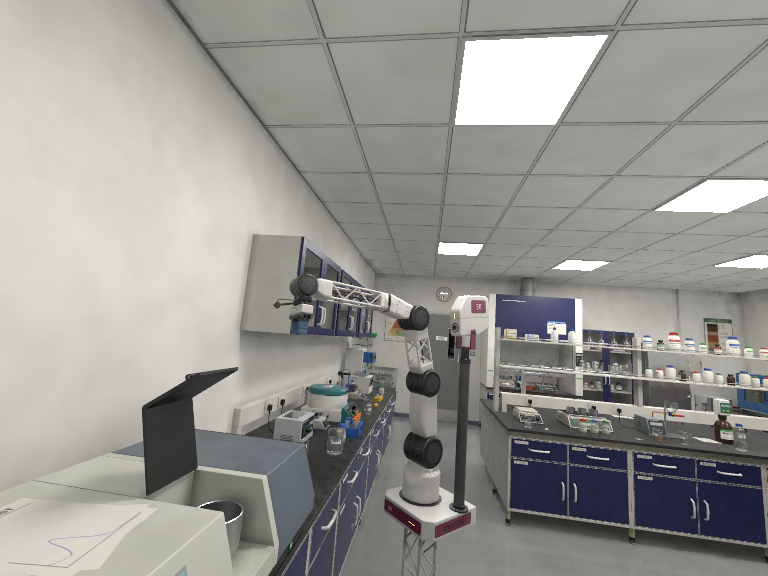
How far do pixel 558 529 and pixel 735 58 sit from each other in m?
3.296

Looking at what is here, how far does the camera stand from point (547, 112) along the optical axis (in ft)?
5.870

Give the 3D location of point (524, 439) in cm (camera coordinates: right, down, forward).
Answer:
(120.2, 129.7, 284.0)

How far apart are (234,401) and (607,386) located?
5.918 meters

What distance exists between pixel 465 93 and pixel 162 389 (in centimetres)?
200.8

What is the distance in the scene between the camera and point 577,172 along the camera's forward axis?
2.388 metres

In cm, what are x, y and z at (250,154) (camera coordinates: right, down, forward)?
(-80.9, -80.9, 201.0)

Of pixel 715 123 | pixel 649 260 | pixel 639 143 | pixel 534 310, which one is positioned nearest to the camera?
pixel 715 123

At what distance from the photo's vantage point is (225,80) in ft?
5.700

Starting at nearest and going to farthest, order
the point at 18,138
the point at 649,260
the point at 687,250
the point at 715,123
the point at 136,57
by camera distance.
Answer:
the point at 18,138, the point at 136,57, the point at 715,123, the point at 687,250, the point at 649,260

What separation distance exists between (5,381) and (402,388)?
19.359 ft

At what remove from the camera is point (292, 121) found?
6.769 feet

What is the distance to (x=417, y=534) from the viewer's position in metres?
1.464

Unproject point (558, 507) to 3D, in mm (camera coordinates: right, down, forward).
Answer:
(1435, 1805, 2729)

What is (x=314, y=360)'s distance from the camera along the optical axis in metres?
3.394

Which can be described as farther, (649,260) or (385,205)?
(649,260)

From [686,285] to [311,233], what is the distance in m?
6.421

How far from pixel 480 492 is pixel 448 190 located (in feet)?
9.781

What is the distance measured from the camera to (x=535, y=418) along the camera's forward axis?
3076mm

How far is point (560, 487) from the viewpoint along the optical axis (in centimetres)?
275.0

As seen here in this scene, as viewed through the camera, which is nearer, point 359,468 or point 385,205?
point 359,468

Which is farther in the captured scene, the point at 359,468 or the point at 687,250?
the point at 687,250

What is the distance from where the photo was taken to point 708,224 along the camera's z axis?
310.5cm
